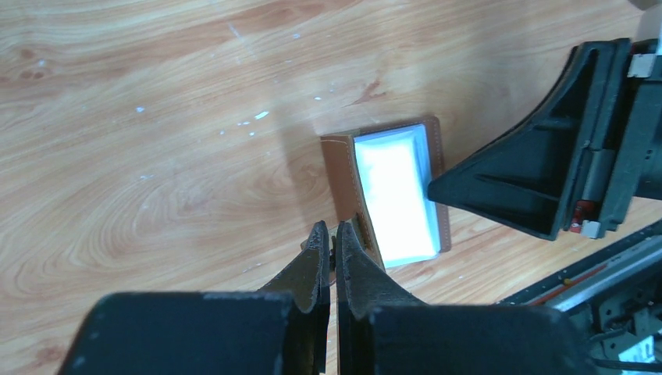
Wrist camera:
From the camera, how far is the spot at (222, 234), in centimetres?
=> roughly 22.2 centimetres
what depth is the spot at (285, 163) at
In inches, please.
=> roughly 8.8 inches
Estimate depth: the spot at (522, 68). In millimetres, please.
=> roughly 259 millimetres
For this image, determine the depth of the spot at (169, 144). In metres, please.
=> roughly 0.204 metres
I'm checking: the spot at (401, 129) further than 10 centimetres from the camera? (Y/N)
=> Y
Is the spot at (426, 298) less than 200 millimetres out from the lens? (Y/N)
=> N
